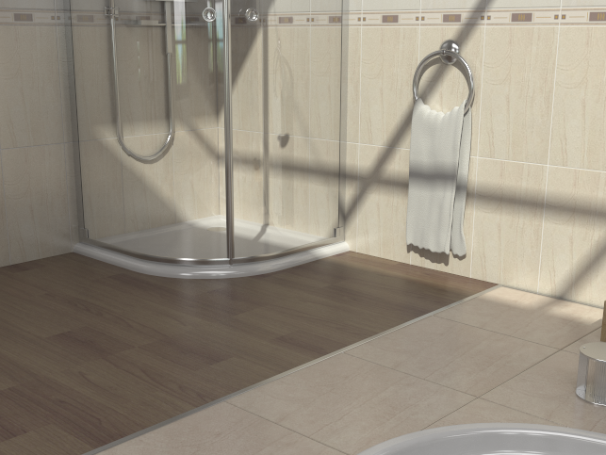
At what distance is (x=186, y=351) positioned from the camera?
2629mm

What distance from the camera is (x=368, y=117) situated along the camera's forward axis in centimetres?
369

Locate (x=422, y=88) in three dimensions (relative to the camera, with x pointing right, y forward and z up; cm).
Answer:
(49, 347, 57)

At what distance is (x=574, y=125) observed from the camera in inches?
120

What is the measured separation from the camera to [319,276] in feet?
11.4

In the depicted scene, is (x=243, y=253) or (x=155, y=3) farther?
(x=243, y=253)

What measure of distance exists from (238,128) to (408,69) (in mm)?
757

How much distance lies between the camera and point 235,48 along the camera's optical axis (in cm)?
329

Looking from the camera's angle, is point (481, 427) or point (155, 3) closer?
point (481, 427)

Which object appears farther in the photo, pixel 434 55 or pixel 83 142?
pixel 83 142

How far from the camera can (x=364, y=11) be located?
11.9 ft

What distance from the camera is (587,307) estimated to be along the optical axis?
10.1ft

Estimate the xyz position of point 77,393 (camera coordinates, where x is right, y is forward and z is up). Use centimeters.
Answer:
(-63, 232, -46)

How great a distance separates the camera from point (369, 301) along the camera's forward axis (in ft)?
10.3

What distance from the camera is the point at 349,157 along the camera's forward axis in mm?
3799

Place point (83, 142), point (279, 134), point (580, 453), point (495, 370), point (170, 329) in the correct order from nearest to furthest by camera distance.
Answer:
point (580, 453), point (495, 370), point (170, 329), point (279, 134), point (83, 142)

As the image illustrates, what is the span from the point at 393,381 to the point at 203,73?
1516 millimetres

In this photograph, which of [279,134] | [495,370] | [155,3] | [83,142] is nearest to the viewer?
[495,370]

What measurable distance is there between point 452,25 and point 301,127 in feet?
2.43

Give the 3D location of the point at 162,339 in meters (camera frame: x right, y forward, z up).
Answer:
(-0.46, 2.74, -0.37)

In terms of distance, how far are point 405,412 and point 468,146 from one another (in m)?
1.45

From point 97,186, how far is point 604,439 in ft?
7.96

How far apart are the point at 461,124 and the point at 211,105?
0.98 metres
